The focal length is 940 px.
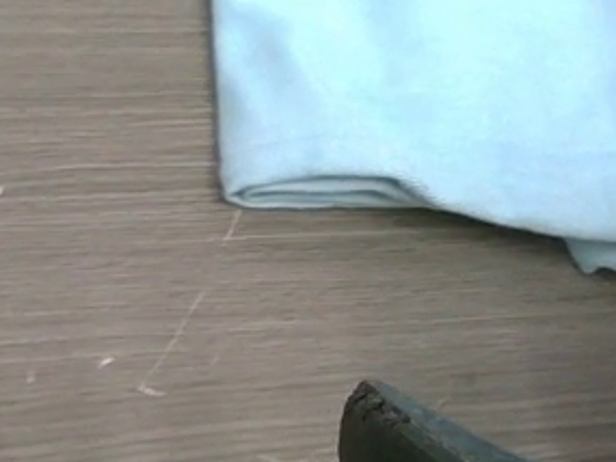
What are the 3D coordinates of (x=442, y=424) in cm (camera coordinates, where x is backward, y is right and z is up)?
(-12.7, 1.7, -2.5)

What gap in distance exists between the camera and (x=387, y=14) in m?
0.397

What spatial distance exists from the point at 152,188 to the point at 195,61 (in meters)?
0.066

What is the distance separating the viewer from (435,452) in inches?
4.57

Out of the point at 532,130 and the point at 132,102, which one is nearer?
the point at 132,102

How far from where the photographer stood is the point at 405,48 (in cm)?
39.0

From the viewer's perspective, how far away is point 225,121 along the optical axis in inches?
14.33

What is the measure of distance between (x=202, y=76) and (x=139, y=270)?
95 millimetres

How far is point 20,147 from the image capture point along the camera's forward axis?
1.095 feet

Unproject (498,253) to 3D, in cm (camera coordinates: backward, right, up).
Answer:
(-39.2, 7.1, -1.0)

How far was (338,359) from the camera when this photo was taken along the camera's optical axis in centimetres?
34.1

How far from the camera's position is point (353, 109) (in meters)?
0.366

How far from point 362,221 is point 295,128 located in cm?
4.7

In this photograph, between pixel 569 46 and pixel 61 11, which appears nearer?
pixel 61 11

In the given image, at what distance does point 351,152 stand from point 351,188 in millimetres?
14

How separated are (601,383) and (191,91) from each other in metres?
0.190

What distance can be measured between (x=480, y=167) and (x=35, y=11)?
18.2 centimetres

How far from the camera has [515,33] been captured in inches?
15.91

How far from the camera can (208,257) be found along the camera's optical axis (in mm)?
341

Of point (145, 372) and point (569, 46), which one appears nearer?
point (145, 372)

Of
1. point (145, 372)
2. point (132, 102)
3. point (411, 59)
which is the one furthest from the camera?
point (411, 59)

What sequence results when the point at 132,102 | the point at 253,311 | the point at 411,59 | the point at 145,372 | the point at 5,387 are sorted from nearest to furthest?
1. the point at 5,387
2. the point at 145,372
3. the point at 253,311
4. the point at 132,102
5. the point at 411,59

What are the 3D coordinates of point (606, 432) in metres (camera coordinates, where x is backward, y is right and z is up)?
(-0.368, 0.104, -0.074)
